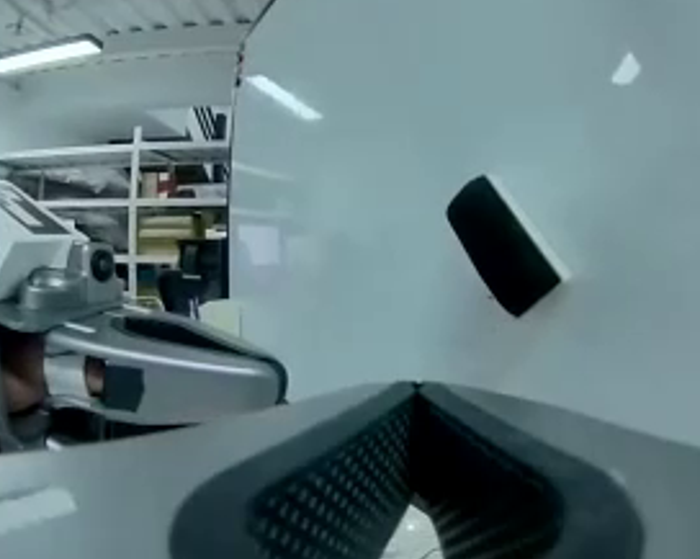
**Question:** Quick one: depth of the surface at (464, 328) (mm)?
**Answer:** 365 millimetres

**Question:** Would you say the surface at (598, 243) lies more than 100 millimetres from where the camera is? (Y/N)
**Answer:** Y

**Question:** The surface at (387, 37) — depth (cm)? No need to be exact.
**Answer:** 43 centimetres

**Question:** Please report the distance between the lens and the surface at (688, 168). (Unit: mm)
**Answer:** 185 millimetres

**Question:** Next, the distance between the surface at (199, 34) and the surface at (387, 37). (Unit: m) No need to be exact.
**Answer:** 3.45 metres

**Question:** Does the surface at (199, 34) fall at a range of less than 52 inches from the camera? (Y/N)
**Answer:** N

